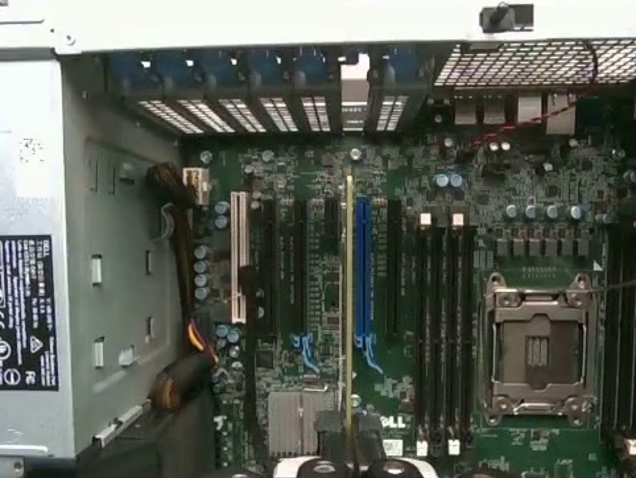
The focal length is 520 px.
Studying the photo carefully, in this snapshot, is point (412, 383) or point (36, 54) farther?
point (412, 383)

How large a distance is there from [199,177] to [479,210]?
0.183 m

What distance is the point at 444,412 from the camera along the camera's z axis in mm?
341

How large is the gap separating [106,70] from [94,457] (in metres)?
0.172

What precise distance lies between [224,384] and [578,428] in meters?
0.242

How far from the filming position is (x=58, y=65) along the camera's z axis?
0.210m

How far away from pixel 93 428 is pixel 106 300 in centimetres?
5.8

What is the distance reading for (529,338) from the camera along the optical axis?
0.339m

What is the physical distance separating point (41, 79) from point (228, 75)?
0.251 feet

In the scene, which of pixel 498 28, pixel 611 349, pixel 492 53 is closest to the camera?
pixel 498 28

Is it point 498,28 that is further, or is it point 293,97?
point 293,97

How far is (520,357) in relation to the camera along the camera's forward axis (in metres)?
0.338

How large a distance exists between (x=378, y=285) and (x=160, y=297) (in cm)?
14.0

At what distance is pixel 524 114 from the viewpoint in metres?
0.313

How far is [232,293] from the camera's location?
0.339 meters

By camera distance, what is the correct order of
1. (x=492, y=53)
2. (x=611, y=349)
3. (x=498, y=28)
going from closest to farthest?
1. (x=498, y=28)
2. (x=492, y=53)
3. (x=611, y=349)

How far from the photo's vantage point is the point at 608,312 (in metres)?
0.336

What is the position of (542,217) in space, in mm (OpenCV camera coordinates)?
(148, -14, 340)

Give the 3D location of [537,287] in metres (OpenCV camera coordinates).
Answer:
(0.146, 0.032, 0.341)

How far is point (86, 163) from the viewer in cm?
23.1

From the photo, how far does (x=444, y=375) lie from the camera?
342mm

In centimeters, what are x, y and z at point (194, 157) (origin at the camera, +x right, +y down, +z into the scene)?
(-8.3, -5.5, 35.5)

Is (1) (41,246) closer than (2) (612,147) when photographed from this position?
Yes
